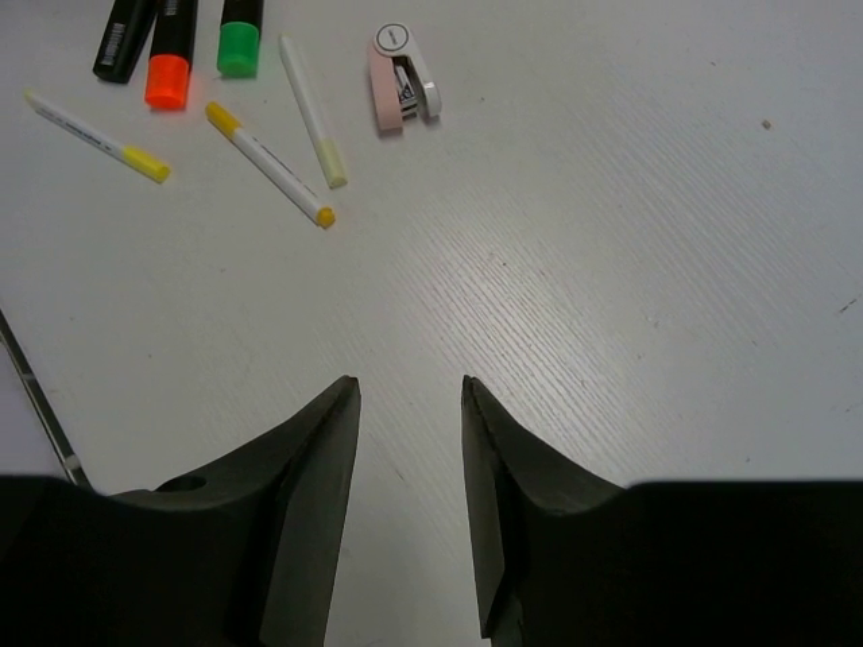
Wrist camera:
axial distance tip to the green highlighter at pixel 244,47 (centimeters) = 30
the green highlighter at pixel 244,47 lateral side = left
